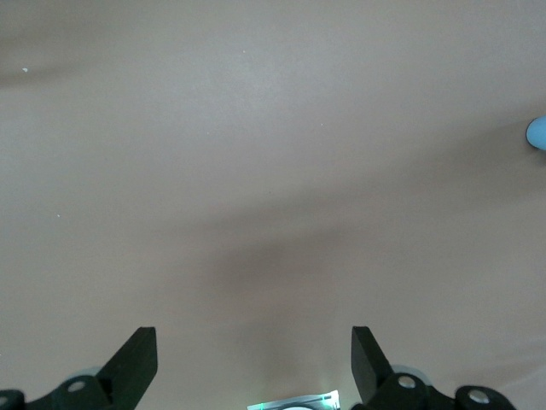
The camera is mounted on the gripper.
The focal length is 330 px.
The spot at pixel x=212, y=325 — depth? 61.9 cm
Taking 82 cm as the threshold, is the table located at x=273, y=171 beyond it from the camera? no
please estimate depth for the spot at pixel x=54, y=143 53.4 cm
